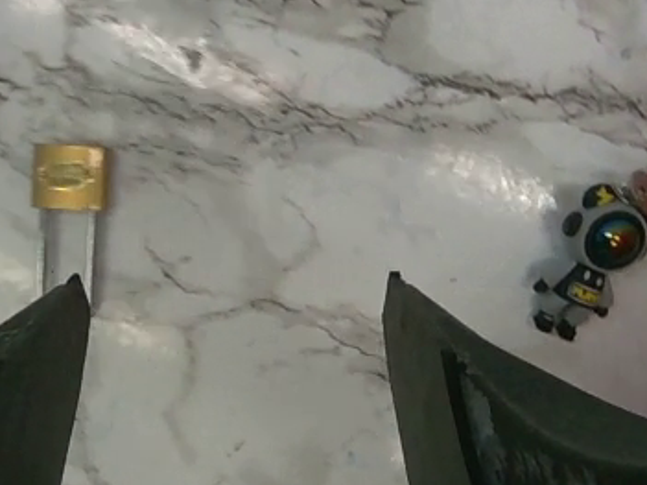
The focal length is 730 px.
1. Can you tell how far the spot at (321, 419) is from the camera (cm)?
Somewhere near 29.3 cm.
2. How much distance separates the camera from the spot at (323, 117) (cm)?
It's about 28.3 cm away.
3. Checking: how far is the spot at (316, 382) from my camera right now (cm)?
29.2 cm or so.
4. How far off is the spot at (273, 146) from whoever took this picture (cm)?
Maybe 28.5 cm.
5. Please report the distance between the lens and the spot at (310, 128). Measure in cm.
I'd say 28.4 cm.
